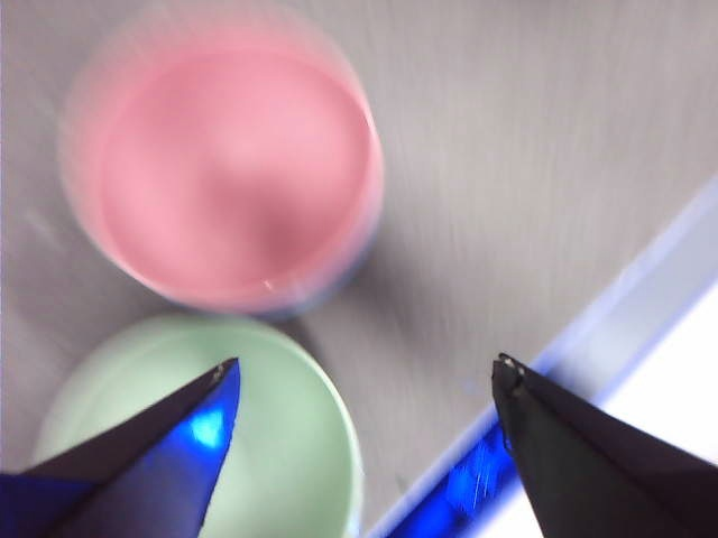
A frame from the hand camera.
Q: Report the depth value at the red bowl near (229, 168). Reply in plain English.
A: Looking through the camera, the red bowl near (229, 168) is about 12.7 inches away.
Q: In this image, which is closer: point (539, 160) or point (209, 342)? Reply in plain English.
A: Looking at point (539, 160) and point (209, 342), the camera sits closer to point (209, 342).
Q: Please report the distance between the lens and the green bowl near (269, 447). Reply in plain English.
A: Seen from the camera, the green bowl near (269, 447) lies at a depth of 12.1 inches.
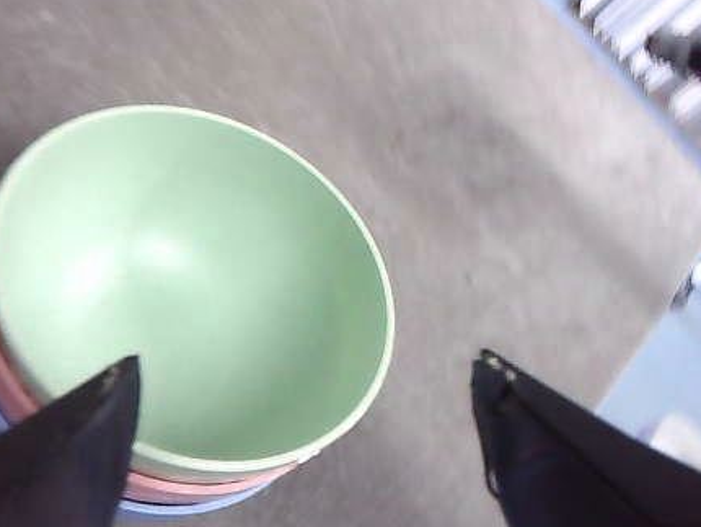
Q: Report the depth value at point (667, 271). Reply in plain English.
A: Looking through the camera, point (667, 271) is about 28.4 inches away.
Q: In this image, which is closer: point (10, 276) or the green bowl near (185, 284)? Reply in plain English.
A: Looking at point (10, 276) and the green bowl near (185, 284), the camera sits closer to point (10, 276).
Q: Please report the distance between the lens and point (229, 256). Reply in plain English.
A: Seen from the camera, point (229, 256) lies at a depth of 13.9 inches.
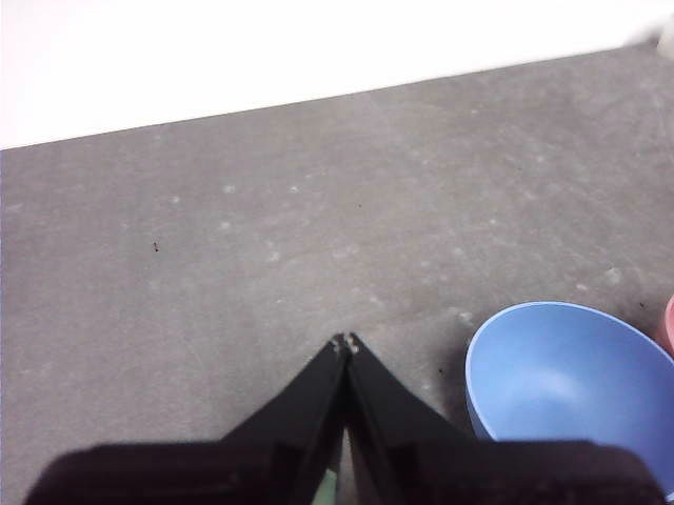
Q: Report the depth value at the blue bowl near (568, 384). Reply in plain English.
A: Looking through the camera, the blue bowl near (568, 384) is about 15.4 inches away.
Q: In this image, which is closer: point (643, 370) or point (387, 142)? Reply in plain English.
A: Looking at point (643, 370) and point (387, 142), the camera sits closer to point (643, 370).
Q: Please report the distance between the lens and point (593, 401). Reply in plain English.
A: Seen from the camera, point (593, 401) lies at a depth of 14.9 inches.
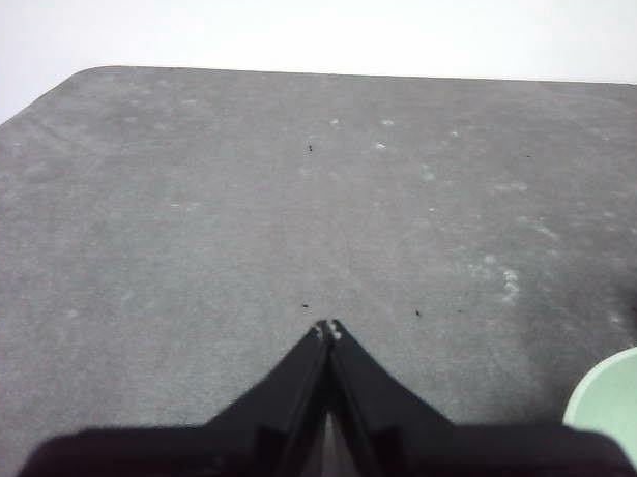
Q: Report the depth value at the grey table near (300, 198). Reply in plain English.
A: Looking through the camera, the grey table near (300, 198) is about 16.9 inches away.
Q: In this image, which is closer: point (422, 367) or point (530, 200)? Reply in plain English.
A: Looking at point (422, 367) and point (530, 200), the camera sits closer to point (422, 367).
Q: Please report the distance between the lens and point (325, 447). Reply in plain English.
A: Seen from the camera, point (325, 447) lies at a depth of 9.1 inches.
